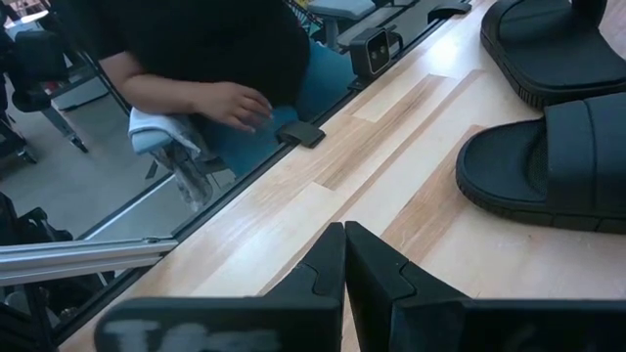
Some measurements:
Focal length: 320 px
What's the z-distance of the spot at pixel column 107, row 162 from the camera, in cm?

About 202.1 cm.

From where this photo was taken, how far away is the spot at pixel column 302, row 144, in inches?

The spot at pixel column 302, row 144 sits about 13.5 in away.

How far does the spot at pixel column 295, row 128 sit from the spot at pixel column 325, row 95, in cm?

31.8 cm

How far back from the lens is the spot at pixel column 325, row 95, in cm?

65.0 cm, roughly.

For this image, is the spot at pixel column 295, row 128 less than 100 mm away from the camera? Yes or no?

no

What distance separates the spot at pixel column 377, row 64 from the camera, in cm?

Looks like 39.9 cm.

